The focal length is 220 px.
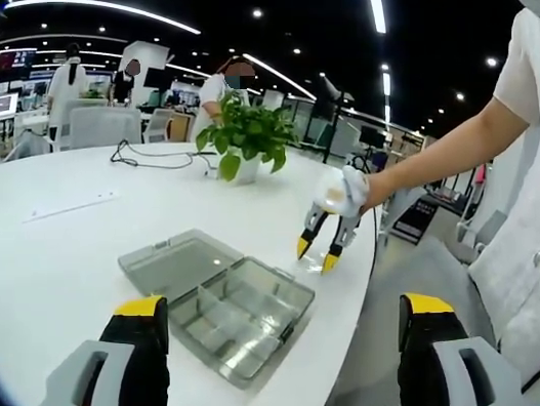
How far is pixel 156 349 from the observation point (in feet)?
0.197

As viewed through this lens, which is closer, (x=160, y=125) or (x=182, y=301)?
(x=182, y=301)

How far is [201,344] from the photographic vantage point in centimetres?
20.0

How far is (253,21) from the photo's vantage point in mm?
2990

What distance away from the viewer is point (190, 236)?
35.7cm

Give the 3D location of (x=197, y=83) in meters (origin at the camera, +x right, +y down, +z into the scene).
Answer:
(-1.946, -3.124, 4.835)

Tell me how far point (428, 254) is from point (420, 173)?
0.471 ft

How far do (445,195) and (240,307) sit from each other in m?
3.441

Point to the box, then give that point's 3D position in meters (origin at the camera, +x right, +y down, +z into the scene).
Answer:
(217, 307), at (-0.062, 0.121, 0.226)

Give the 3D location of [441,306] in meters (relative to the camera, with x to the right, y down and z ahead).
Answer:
(0.083, 0.051, 0.072)

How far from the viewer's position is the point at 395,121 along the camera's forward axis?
5181 millimetres

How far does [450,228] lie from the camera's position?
2.043 m

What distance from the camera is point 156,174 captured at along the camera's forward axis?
65.4 centimetres

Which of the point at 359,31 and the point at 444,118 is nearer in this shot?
the point at 359,31

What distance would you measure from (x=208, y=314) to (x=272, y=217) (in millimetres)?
356

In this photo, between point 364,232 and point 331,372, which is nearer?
point 331,372

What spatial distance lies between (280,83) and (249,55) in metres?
1.186

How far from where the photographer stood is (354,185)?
282mm
